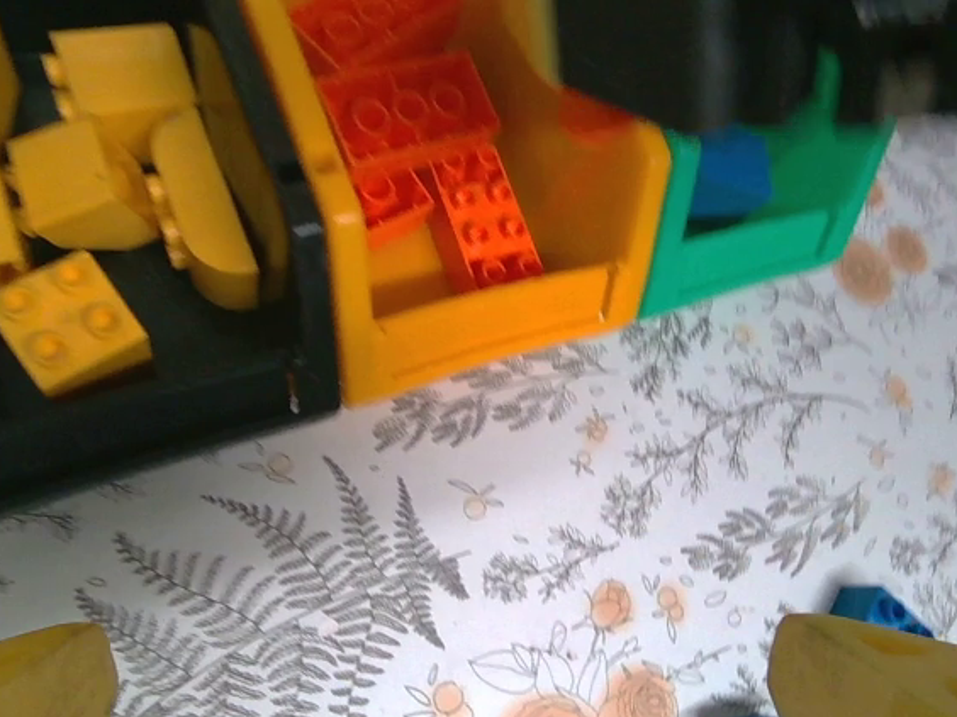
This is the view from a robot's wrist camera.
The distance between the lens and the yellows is 18.4 cm.
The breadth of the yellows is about 3.2 cm.
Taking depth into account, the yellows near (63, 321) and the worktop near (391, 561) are 12.9 cm apart.
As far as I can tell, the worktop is 23.5 cm from the camera.
